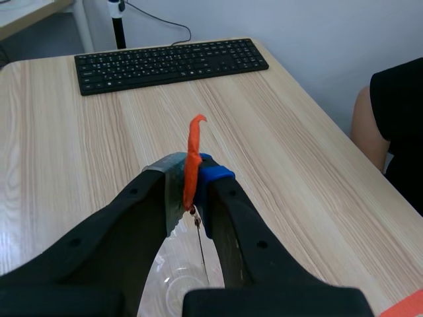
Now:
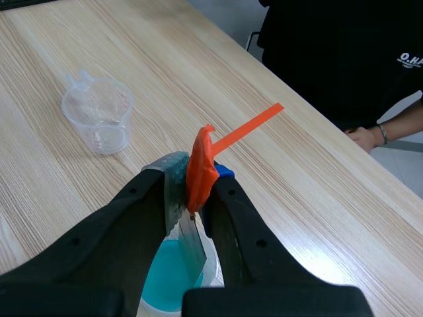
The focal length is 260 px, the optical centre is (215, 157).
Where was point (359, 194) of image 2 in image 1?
out of view
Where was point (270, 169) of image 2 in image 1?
out of view
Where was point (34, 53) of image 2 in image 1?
[130, 146]
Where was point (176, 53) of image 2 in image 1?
[292, 168]
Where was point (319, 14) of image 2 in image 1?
out of view
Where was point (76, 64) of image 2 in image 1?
hidden
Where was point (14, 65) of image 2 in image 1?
[106, 159]
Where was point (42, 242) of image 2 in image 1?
out of view
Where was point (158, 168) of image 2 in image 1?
on the gripper
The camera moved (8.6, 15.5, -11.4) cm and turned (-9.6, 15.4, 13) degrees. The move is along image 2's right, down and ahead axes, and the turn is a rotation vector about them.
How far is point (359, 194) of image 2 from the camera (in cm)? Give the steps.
Match in image 1: out of view, so can't triangulate
Depth ≈ 45.7 cm
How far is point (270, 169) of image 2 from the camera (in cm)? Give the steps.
Match in image 1: out of view, so can't triangulate
Depth ≈ 44.8 cm
